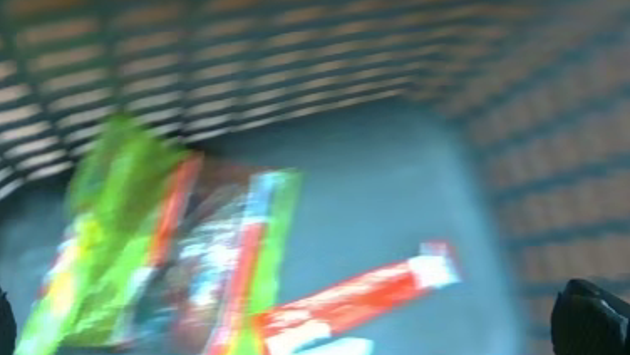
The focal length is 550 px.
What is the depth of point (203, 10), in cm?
23.1
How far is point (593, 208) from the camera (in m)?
0.337
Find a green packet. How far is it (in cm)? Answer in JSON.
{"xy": [171, 250], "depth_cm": 36.4}
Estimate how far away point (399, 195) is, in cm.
41.3
